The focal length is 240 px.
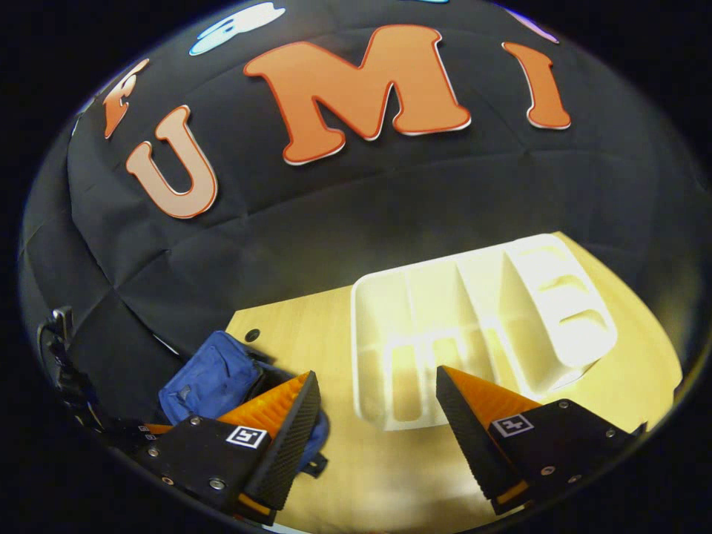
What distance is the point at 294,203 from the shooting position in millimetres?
461

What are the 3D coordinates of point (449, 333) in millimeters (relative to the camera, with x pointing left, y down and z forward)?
(-175, 141, 408)

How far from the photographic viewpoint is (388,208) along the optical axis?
18.56 inches

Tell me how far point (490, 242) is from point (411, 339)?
347 millimetres

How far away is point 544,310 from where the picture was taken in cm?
22.3

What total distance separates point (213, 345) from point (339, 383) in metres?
0.277

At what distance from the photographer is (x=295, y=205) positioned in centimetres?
46.4

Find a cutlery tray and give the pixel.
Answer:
(482,326)

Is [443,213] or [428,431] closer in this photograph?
[428,431]

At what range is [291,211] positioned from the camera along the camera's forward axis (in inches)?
18.74

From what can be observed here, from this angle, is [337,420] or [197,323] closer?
[337,420]

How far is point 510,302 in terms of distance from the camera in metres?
0.324

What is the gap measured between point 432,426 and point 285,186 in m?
0.544

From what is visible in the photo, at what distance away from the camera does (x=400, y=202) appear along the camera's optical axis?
0.459m

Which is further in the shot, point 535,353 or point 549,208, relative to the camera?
point 549,208

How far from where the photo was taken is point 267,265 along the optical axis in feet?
1.898

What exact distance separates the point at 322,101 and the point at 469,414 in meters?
0.465

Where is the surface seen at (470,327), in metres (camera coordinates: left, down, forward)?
(-0.210, 0.125, 0.388)
